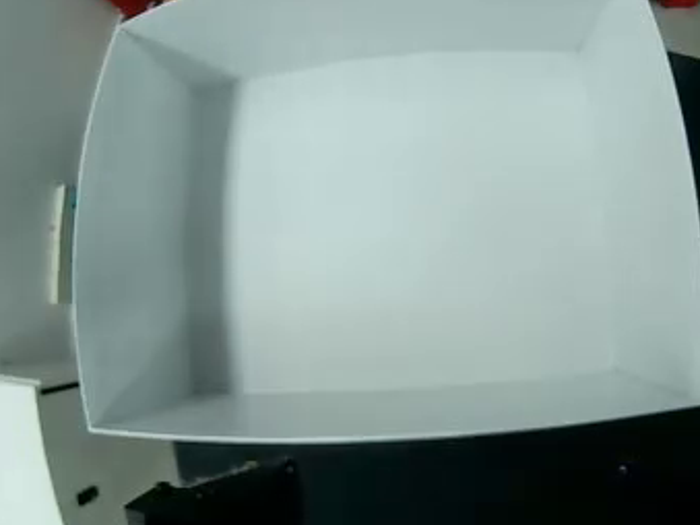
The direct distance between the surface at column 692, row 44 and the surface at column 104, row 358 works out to 1583mm.
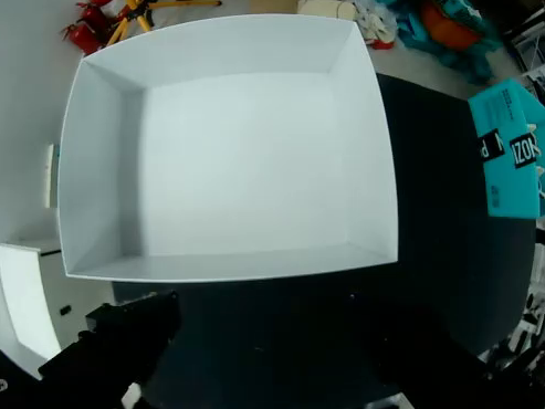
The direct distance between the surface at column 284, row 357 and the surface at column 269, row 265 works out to 215mm.
